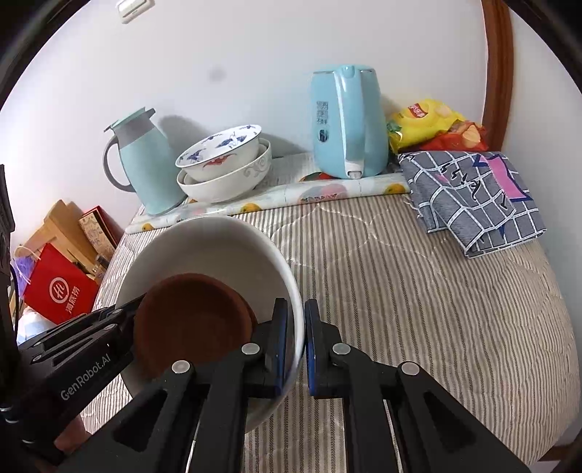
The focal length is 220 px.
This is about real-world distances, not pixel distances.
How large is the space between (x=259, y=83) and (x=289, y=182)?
231 mm

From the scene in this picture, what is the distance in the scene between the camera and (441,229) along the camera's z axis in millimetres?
281

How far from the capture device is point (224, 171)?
1.141 feet

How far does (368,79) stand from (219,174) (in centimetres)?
29.1

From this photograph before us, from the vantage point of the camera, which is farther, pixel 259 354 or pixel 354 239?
pixel 354 239

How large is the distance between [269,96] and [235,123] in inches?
3.90

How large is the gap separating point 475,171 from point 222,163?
1.409 feet

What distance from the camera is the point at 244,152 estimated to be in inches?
13.68

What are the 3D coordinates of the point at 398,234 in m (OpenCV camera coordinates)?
(0.150, -0.019, 0.302)

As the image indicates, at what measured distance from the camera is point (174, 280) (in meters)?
0.119

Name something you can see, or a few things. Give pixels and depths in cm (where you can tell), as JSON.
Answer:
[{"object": "checked cloth", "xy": [477, 197], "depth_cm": 26.6}, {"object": "blue kettle", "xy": [346, 120], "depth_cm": 25.8}, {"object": "brown dish", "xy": [192, 320], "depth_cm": 11.9}, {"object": "red bag", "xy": [59, 291]}, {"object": "white bowl", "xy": [214, 247], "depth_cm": 13.8}]

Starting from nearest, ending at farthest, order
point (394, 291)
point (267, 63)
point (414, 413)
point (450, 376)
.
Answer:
1. point (414, 413)
2. point (450, 376)
3. point (394, 291)
4. point (267, 63)

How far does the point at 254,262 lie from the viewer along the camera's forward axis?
0.429 ft

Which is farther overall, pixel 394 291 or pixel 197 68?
pixel 197 68

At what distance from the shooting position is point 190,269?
0.471 feet

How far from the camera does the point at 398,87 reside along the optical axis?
0.365m

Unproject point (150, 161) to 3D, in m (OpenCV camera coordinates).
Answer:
(-0.298, -0.177, 0.363)

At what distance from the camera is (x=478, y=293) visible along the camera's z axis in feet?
0.714
